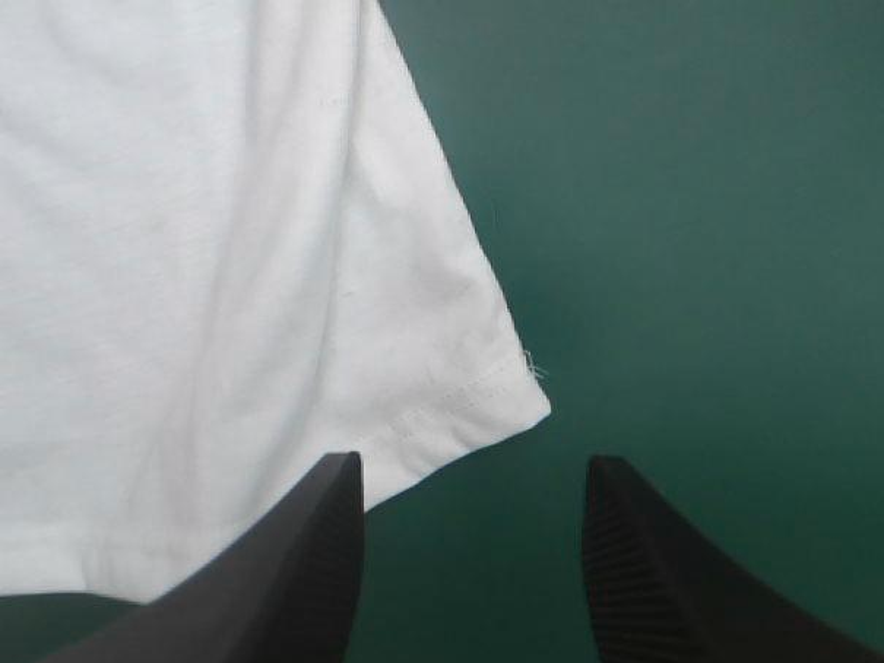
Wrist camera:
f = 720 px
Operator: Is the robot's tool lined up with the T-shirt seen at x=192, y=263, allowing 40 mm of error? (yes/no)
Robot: no
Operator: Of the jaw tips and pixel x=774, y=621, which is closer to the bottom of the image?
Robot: pixel x=774, y=621
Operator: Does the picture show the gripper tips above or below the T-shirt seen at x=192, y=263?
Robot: below
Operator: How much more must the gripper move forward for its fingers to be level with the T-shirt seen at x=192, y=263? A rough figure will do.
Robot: 11 cm
